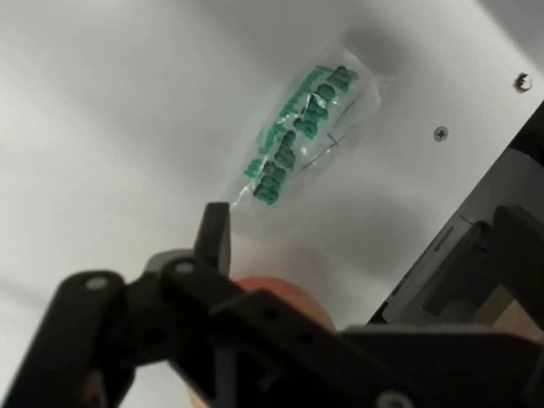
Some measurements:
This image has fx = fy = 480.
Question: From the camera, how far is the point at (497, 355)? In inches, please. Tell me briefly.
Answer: Relative to the camera, the point at (497, 355) sits at a depth of 3.5 in.

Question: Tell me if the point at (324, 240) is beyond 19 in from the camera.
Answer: nope

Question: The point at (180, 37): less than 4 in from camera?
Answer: nope

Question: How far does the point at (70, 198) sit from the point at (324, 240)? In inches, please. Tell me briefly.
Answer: Measured in 3D, the distance from the point at (324, 240) to the point at (70, 198) is 4.9 in.

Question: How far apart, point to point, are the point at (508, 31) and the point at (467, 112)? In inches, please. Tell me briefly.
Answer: From the point at (508, 31) to the point at (467, 112) it is 1.7 in.

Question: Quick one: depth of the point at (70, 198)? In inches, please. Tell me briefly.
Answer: The range from the camera to the point at (70, 198) is 8.4 in.

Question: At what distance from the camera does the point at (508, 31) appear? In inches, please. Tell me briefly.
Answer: From the viewpoint of this photo, the point at (508, 31) is 9.2 in away.

